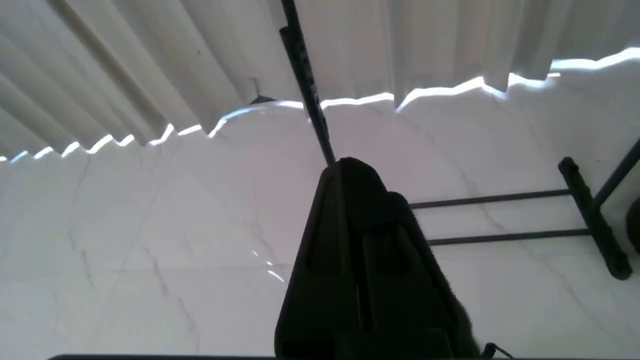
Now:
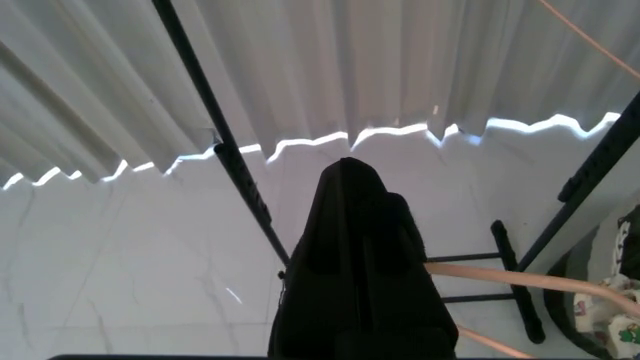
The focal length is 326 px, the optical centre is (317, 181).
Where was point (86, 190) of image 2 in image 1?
[136, 152]
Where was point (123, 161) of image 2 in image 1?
[170, 125]
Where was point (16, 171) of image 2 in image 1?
[73, 139]
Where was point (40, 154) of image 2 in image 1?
[95, 121]
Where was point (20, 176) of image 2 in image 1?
[76, 144]
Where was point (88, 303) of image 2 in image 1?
[143, 251]
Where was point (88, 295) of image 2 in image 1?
[142, 244]
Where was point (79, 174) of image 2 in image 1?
[129, 140]
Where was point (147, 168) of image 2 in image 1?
[191, 132]
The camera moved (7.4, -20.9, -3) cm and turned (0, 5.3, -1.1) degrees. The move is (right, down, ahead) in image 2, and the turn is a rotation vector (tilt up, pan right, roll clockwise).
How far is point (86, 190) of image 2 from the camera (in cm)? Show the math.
Same point in image 1: (136, 152)
Lens distortion: small
Corrected for the turn = (136, 152) rotated by (0, -5.3, 1.1) degrees = (95, 146)
Shift in y = 146 - 190 = -44 px
Pixels from centre = 146 - 181 = -35 px
Depth = (focal length × move down - pixels from centre × move ahead) / shift = (326 × (-20.9) - (-35) × (-3)) / (-44) = (-6813.4 - 105) / (-44) = -6918.4 / (-44) = 157.2 cm
